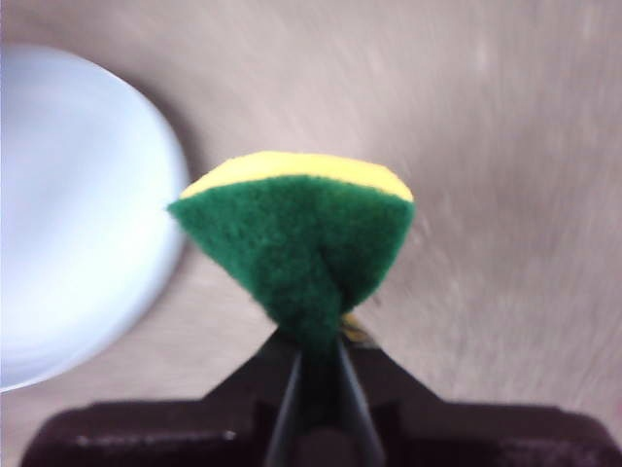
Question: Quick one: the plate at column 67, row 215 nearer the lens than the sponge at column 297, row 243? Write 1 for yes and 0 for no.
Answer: 0

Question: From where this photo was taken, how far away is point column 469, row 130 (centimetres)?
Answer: ~29cm.

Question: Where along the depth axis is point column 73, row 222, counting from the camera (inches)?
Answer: ~11in.

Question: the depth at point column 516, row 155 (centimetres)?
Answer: ~29cm.

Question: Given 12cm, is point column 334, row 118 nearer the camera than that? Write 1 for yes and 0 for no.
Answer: 0

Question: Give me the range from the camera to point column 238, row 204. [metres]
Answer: ~0.10m.

